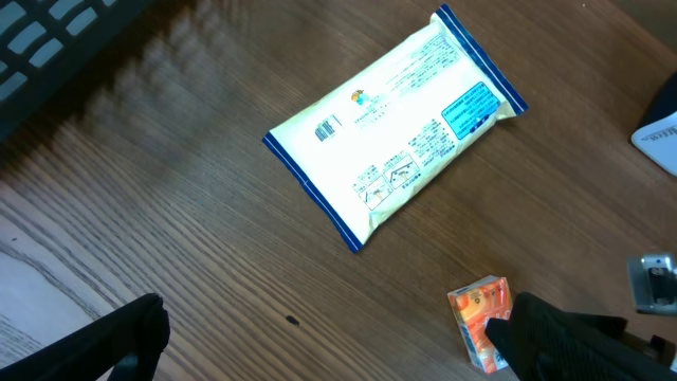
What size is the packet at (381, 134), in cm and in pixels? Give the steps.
Real size: about 23.1 cm
Endpoints: (309, 194), (484, 51)
Size in pixels = sqrt((484 - 309)^2 + (194 - 51)^2) = 226 px
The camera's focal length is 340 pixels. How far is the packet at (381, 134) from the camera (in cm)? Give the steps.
Distance from the camera = focal length * real size / size in pixels = 340 * 23.1 / 226 = 34.8 cm
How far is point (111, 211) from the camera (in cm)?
30.4
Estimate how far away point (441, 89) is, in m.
0.34
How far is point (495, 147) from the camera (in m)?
0.37
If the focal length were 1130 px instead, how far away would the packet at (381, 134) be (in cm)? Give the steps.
Distance from the camera = focal length * real size / size in pixels = 1130 * 23.1 / 226 = 115.5 cm
